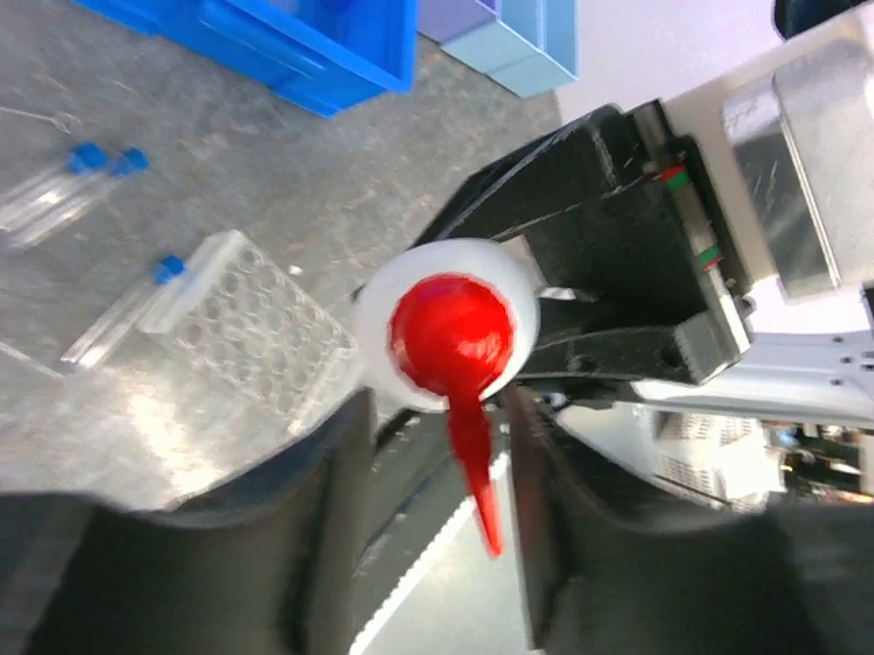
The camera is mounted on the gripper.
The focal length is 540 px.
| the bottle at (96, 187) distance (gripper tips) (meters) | 0.261 |
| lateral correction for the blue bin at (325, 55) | left |
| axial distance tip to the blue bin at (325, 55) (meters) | 0.244 |
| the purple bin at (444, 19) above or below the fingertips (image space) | above |
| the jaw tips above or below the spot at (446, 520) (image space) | above |
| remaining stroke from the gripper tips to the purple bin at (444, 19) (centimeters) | 42.8 |
